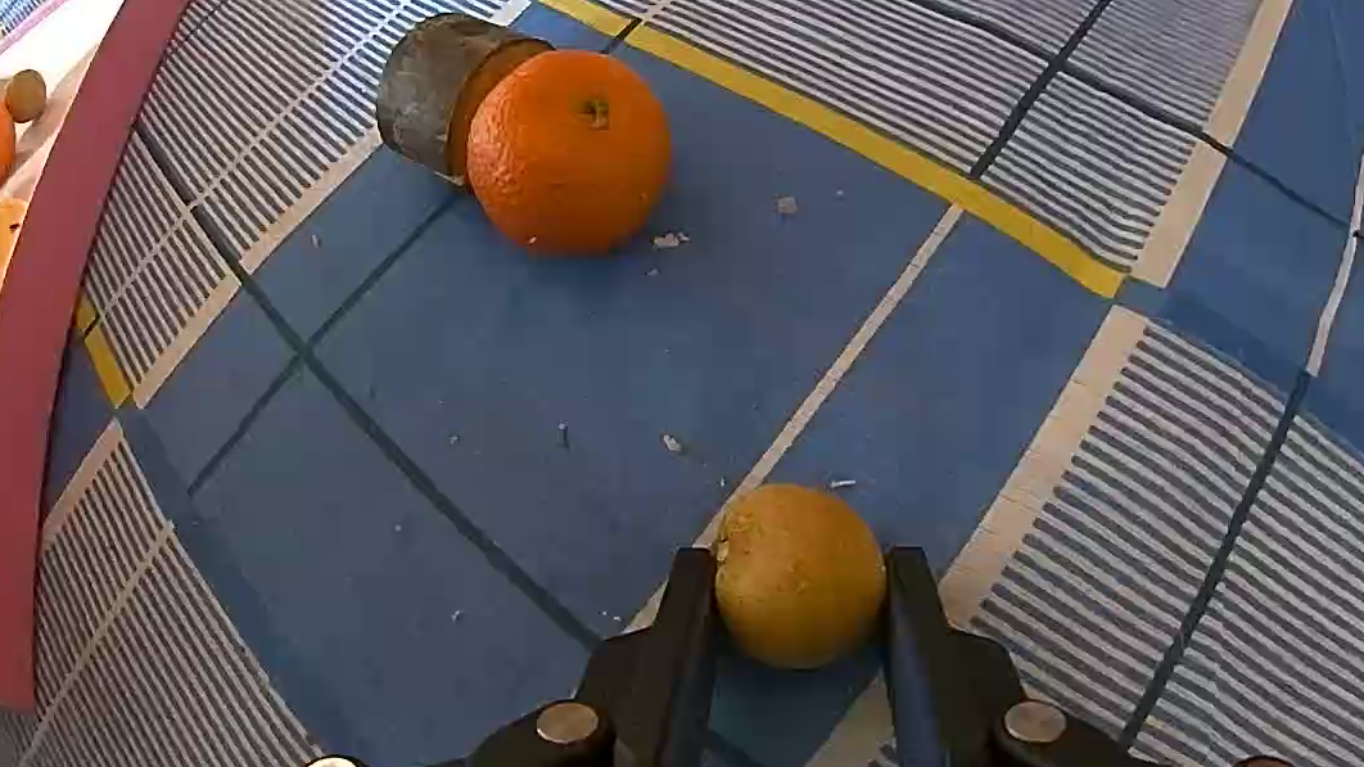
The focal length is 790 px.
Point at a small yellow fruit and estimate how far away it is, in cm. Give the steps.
Location: (803, 574)
Edge pixels: (798, 486), (798, 670)
Size in the image = 670 − 486 = 184 px
True size ≈ 2.6 cm
Depth = focal length × true size ÷ size in the image = 790 × 2.6 ÷ 184 = 11.2 cm
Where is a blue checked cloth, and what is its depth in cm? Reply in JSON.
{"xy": [1265, 235], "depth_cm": 14.3}
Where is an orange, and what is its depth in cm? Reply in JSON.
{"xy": [569, 152], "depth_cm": 12.9}
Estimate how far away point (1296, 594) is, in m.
0.114
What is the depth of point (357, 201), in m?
0.165
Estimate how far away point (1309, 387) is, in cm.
12.8
